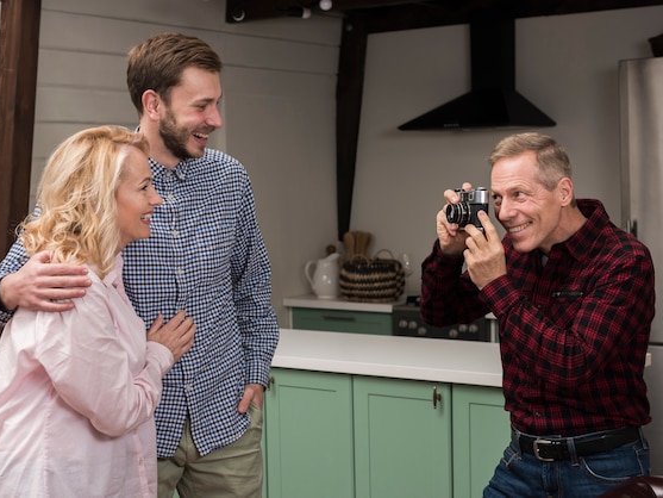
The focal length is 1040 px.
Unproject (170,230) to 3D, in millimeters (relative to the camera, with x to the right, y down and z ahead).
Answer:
(-340, -39, 2200)

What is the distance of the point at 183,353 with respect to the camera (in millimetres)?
2126

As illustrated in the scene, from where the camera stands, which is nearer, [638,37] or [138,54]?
[138,54]

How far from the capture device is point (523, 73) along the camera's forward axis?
5.88 meters

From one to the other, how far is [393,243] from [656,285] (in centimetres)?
216

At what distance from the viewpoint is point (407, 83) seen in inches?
249

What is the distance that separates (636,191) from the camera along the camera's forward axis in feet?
15.0

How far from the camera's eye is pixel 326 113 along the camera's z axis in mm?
6379

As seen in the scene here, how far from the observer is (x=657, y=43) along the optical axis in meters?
4.83

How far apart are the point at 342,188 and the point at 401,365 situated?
3.17 meters

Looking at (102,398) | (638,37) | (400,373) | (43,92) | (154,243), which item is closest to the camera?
(102,398)

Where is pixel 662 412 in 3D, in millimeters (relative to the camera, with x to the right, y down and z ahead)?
(1459, 722, 4562)

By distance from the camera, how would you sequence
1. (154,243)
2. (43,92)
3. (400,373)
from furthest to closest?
(43,92)
(400,373)
(154,243)

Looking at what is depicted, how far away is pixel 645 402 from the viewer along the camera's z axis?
92.0 inches

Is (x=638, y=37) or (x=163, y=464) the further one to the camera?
(x=638, y=37)

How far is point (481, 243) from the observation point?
2.33 metres

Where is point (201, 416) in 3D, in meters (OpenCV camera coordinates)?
(-0.28, 0.36, 2.21)

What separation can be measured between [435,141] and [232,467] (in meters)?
4.22

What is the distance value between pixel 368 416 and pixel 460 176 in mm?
2909

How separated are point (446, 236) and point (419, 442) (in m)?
1.11

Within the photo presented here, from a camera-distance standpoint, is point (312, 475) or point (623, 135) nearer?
point (312, 475)

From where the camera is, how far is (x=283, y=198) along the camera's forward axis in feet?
19.8

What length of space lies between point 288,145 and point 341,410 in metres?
2.78
